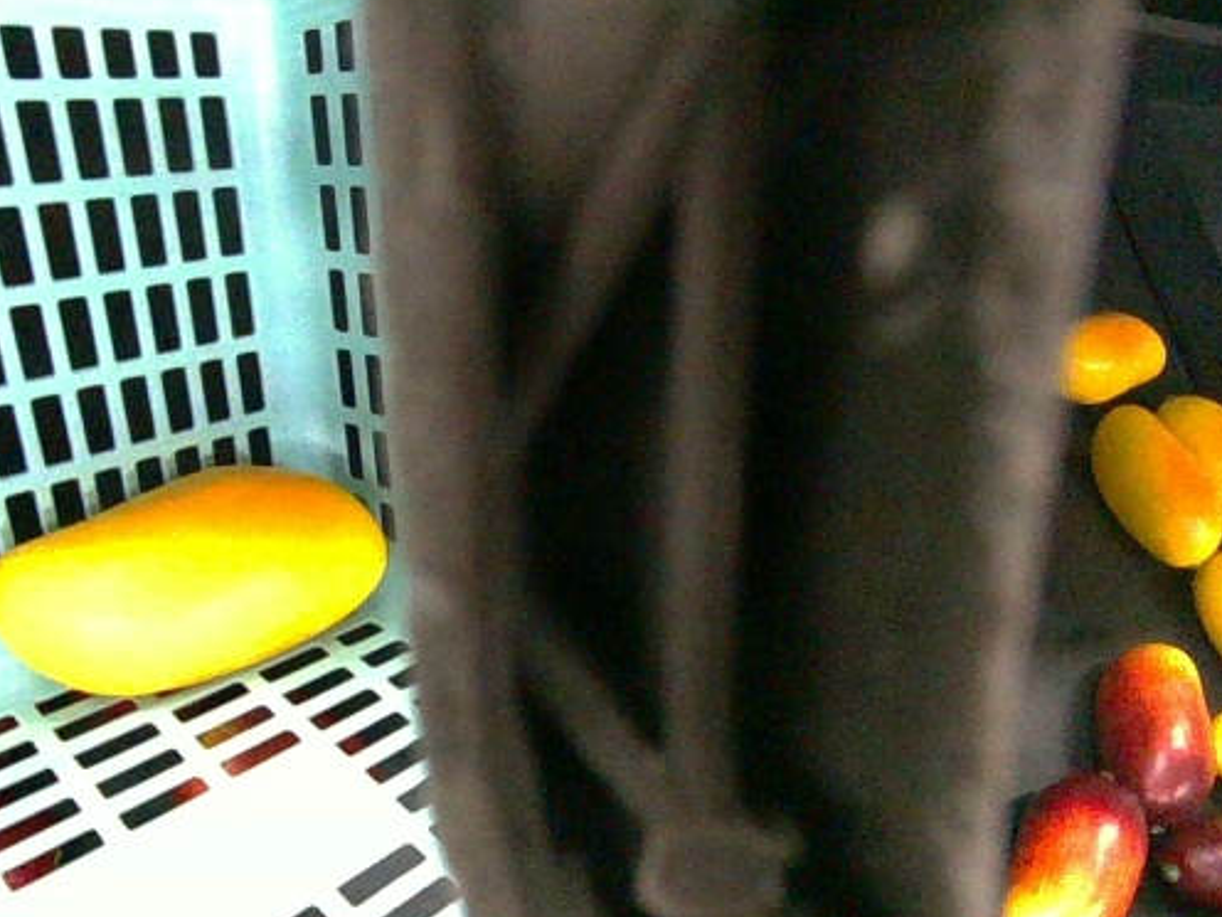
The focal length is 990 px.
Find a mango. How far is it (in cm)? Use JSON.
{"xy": [193, 580], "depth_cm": 27.6}
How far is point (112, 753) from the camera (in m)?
0.260
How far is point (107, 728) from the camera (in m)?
0.266
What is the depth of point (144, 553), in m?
0.273
